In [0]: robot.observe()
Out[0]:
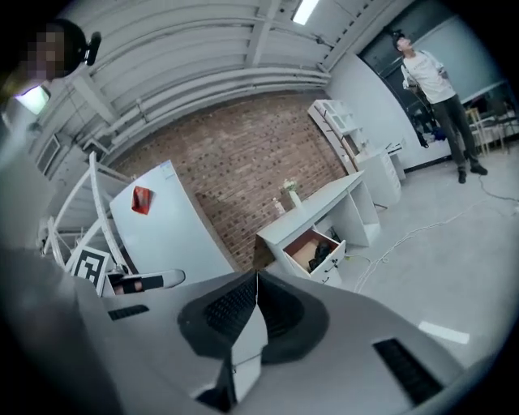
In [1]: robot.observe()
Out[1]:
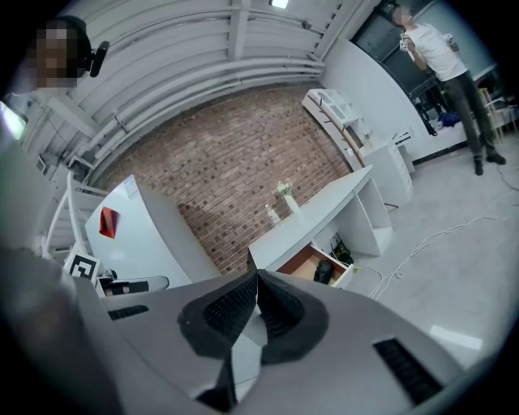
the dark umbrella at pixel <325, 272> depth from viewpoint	0.52 metres
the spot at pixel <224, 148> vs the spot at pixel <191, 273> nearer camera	the spot at pixel <191, 273>
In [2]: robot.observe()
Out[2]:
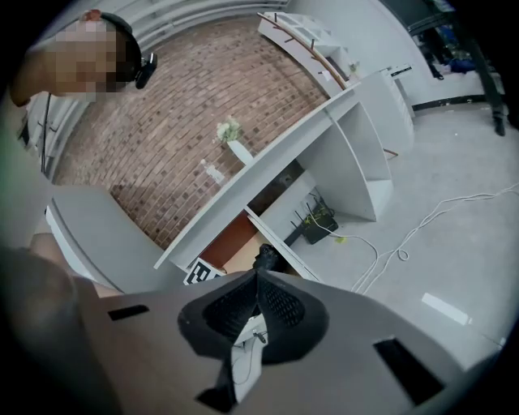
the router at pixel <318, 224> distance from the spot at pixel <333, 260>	0.31 metres
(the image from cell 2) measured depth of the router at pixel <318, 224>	0.88 metres
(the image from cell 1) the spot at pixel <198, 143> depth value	1.09 metres
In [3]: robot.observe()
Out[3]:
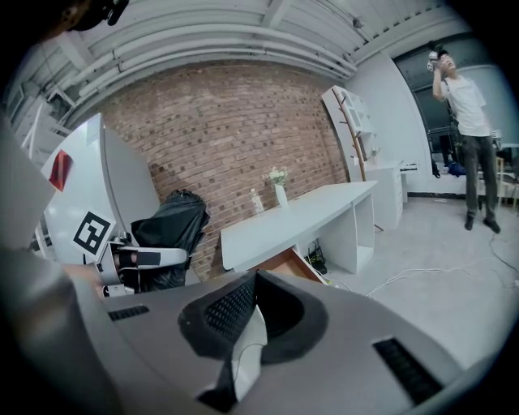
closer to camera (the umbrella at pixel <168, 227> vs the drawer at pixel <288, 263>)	the umbrella
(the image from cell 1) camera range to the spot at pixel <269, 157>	1.24 metres
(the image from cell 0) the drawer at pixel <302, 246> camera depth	0.88 metres
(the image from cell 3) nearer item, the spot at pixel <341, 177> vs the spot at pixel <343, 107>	the spot at pixel <343, 107>
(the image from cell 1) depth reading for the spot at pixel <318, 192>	1.24 metres
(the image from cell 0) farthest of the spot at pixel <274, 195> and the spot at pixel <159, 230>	the spot at pixel <274, 195>
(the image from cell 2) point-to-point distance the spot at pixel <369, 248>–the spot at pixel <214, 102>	1.38 metres
